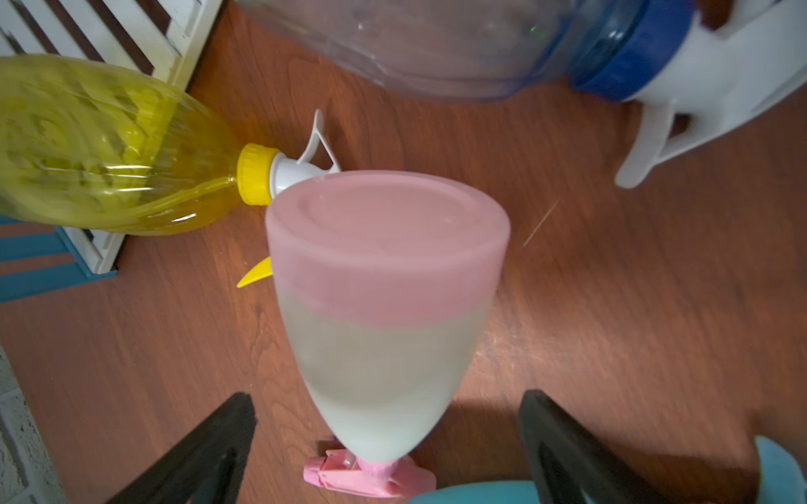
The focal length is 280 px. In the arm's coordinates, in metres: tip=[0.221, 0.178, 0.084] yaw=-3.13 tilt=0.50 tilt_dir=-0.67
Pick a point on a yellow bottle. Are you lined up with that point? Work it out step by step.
Yellow bottle: at (122, 158)
Going straight down, the gripper lands at: (444, 318)
Offset right in the image ≈ -0.142 m
Offset up in the image ≈ 0.083 m
Image right, in the arm's axes = (cos(yaw), sin(yaw)) = (cos(-3.13), sin(-3.13)) = (-1.000, -0.012)
Image up, in the arm's axes = (-sin(yaw), cos(yaw)) = (0.012, -1.000)
Move = offset right × image right + offset up × image up = -0.142 × (-1.000, -0.012) + 0.083 × (0.012, -1.000) = (0.143, -0.081) m
New position = tip + move = (0.221, 0.178) + (0.143, -0.081) = (0.364, 0.097) m
Distance to move = √(0.143² + (-0.081)²) = 0.164 m
Lined up (within 0.02 m)? 0.164 ≥ 0.02, so no
